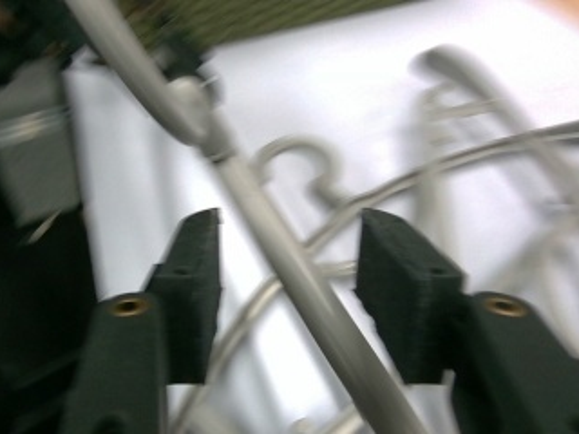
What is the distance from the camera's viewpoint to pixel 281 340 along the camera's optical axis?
0.227 meters

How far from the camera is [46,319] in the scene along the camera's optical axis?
10.65 inches

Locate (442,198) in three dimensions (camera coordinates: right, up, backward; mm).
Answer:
(108, 13, -289)

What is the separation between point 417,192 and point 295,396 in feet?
0.536

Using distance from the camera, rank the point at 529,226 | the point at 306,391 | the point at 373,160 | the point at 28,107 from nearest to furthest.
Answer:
the point at 306,391 → the point at 529,226 → the point at 373,160 → the point at 28,107

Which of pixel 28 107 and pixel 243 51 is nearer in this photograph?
pixel 243 51

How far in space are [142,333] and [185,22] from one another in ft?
1.239

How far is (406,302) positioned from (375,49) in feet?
1.222

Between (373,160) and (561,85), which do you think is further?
(561,85)

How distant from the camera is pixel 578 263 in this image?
0.854 ft

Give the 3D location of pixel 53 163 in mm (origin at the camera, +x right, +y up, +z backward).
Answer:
(-703, 159, -1111)

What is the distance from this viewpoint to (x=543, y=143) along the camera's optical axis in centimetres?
30.8

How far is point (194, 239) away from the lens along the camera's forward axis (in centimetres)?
8.7

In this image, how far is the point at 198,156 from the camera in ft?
1.022

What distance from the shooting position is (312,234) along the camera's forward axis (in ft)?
0.887

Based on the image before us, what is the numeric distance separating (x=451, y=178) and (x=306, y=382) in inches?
7.21

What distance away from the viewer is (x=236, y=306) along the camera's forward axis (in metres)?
0.238
